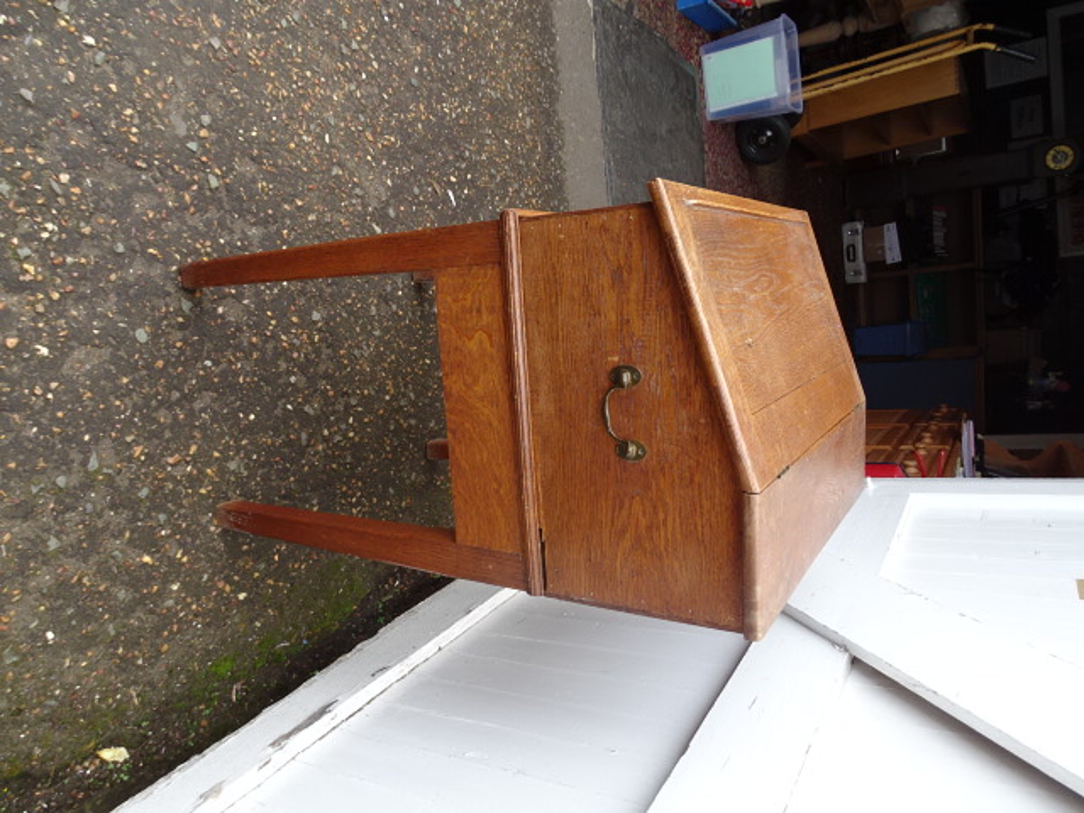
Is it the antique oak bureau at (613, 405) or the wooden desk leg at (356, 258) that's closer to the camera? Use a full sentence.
Of the antique oak bureau at (613, 405) and the wooden desk leg at (356, 258), the shallower in depth is the antique oak bureau.
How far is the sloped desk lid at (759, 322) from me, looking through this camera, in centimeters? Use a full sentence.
The distance from the camera to the sloped desk lid at (759, 322) is 126.9 cm.
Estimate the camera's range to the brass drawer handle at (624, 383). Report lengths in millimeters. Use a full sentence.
The brass drawer handle at (624, 383) has a depth from the camera of 1141 mm.
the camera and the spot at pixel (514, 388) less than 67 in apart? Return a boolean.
True
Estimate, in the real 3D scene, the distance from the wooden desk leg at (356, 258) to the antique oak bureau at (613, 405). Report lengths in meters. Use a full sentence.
Going straight from the wooden desk leg at (356, 258) to the antique oak bureau at (613, 405) covers 0.425 m.
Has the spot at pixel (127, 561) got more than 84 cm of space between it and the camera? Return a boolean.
True
